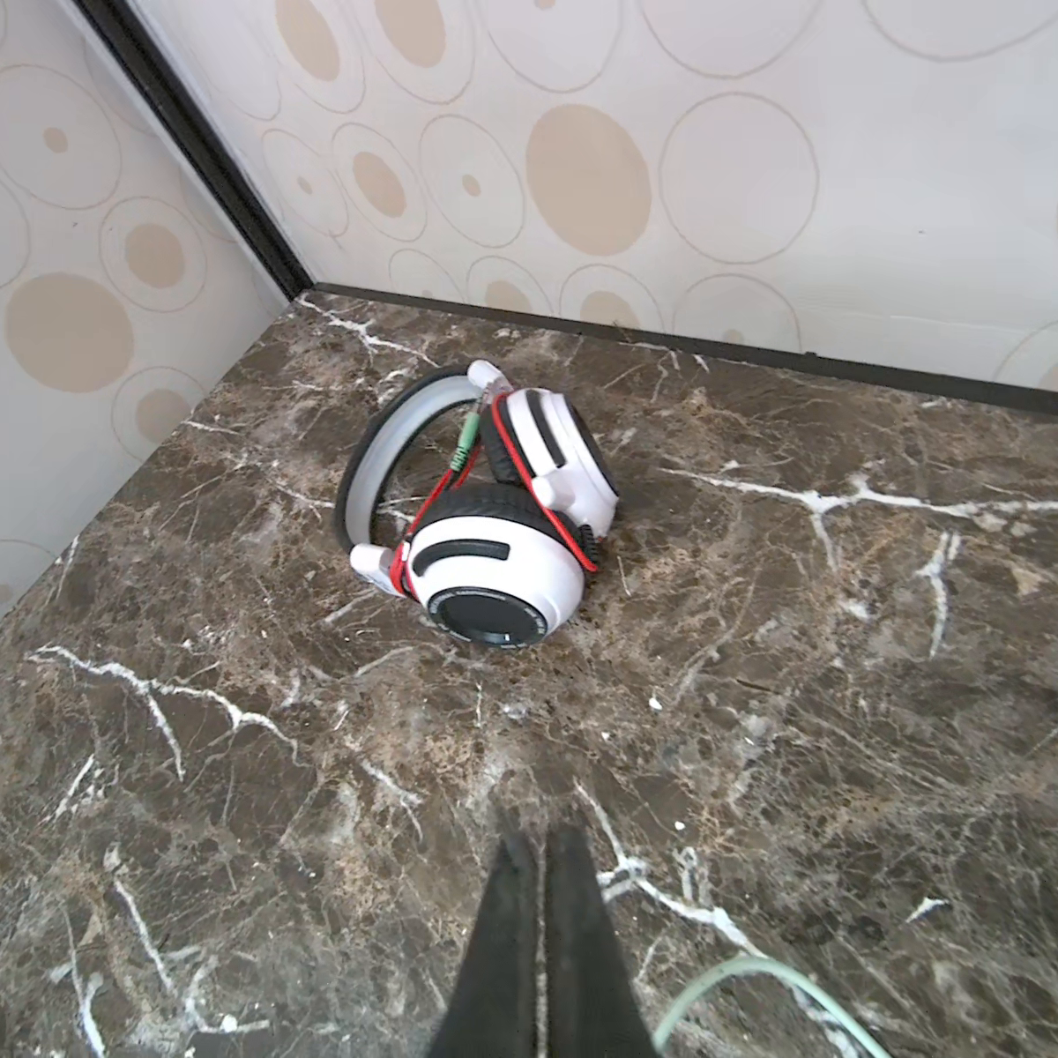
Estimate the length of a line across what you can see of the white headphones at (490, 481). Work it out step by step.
Physical span ≈ 12.9 cm
Edge pixels: (424, 605), (540, 389)
Span in the image = sqrt((540 - 424)^2 + (605 - 389)^2) = 245 px
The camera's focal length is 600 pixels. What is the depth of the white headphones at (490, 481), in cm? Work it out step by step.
Depth = focal length * physical span / span in the image = 600 * 12.9 / 245 = 31.6 cm
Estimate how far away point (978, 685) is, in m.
0.28
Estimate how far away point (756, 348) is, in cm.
45.5
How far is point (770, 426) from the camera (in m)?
0.39
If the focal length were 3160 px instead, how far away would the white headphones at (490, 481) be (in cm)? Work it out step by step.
Depth = focal length * physical span / span in the image = 3160 * 12.9 / 245 = 166.4 cm
